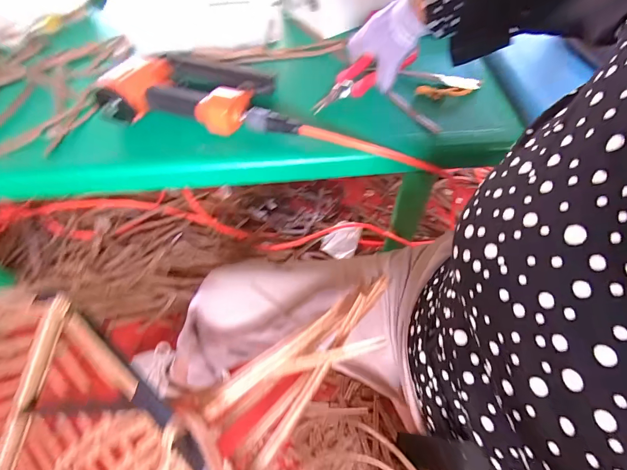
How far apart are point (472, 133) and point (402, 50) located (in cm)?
14.6

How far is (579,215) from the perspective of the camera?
161 mm

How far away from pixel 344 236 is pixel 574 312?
748 mm

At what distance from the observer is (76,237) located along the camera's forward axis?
920 millimetres

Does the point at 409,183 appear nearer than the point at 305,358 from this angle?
No

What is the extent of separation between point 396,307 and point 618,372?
0.258 m

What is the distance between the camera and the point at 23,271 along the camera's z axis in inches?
34.91

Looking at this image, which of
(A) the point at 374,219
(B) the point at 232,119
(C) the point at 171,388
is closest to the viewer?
(B) the point at 232,119

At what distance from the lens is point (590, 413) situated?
14.7cm

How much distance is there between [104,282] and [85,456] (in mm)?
527

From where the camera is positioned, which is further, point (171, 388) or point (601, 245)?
point (171, 388)

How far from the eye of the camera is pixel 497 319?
0.626 ft

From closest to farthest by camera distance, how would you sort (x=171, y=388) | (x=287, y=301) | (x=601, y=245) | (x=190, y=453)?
1. (x=601, y=245)
2. (x=190, y=453)
3. (x=287, y=301)
4. (x=171, y=388)

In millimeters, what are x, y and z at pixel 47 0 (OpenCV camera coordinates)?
(-527, -464, 667)

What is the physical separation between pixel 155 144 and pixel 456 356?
1.476ft

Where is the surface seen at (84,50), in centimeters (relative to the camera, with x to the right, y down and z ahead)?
(-38.3, -30.8, 56.4)

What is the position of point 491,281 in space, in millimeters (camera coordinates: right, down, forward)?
(103, 27, 195)

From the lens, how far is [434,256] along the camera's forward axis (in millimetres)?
406

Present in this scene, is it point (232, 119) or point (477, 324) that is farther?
point (232, 119)

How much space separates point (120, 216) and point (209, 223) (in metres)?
0.318

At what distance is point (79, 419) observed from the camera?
1.331ft

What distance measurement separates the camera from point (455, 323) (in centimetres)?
24.8

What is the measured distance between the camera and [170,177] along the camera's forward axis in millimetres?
460
